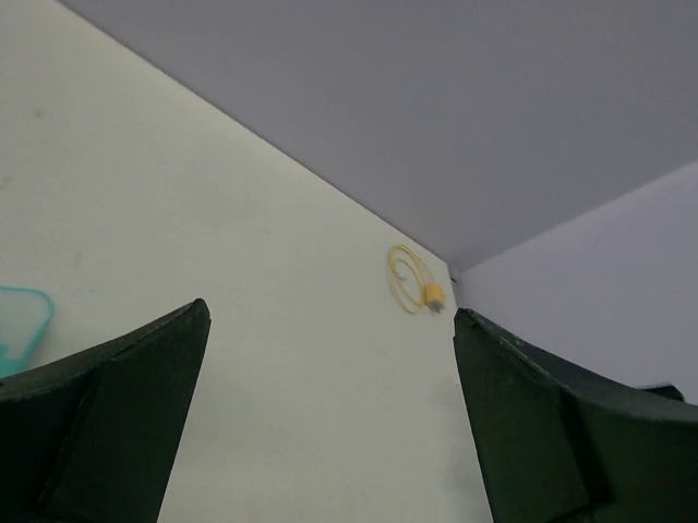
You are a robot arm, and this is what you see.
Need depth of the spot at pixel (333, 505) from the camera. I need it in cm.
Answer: 47.5 centimetres
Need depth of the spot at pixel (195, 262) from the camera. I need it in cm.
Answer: 47.9 centimetres
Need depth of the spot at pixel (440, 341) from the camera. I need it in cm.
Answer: 82.5 centimetres
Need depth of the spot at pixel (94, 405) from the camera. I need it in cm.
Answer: 8.3 centimetres
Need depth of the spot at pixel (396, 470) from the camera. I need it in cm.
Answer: 57.6 centimetres
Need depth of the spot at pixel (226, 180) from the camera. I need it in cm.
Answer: 57.3 centimetres
